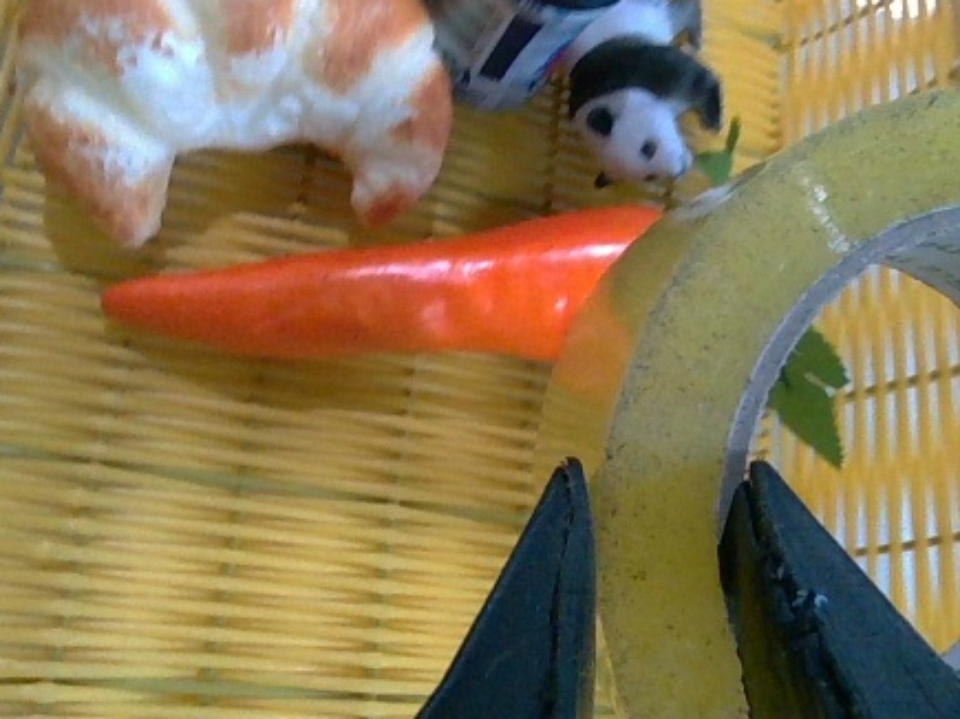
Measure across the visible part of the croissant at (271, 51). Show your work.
Actual span ≈ 9.1 cm
Edge pixels: (20, 80), (432, 34)
Apparent span = sqrt((432 - 20)^2 + (80 - 34)^2) = 415 px
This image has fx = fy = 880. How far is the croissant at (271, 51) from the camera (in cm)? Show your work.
Depth = focal length * actual span / apparent span = 880 * 9.1 / 415 = 19.3 cm
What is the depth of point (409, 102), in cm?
21.3
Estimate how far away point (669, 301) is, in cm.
9.6
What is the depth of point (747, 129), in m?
0.293
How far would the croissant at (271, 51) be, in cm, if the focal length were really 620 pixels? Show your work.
Depth = focal length * actual span / apparent span = 620 * 9.1 / 415 = 13.6 cm
